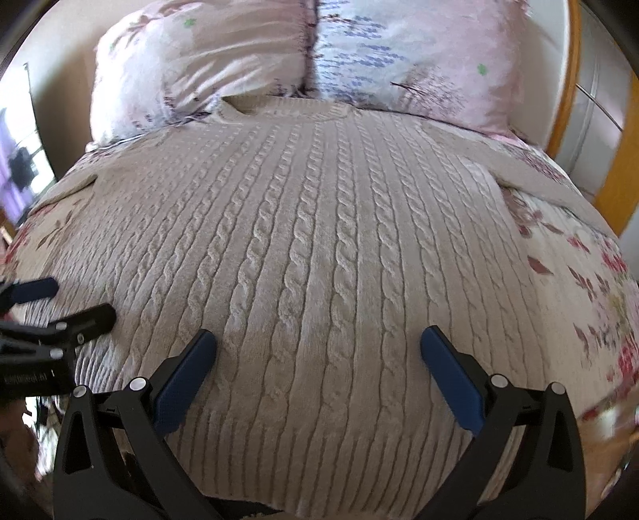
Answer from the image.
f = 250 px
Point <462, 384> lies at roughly 67 millimeters from the camera.
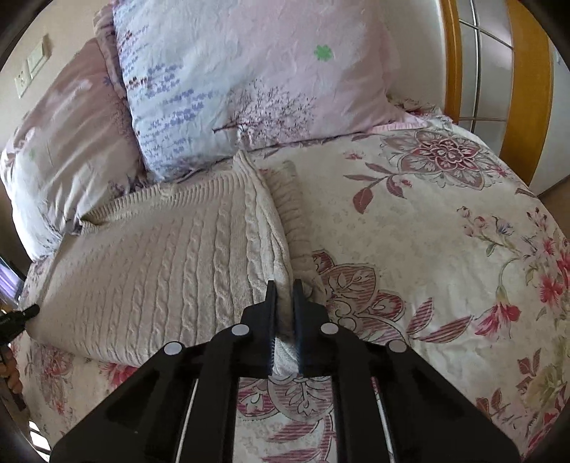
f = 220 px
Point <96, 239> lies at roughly 261 millimeters from the camera.
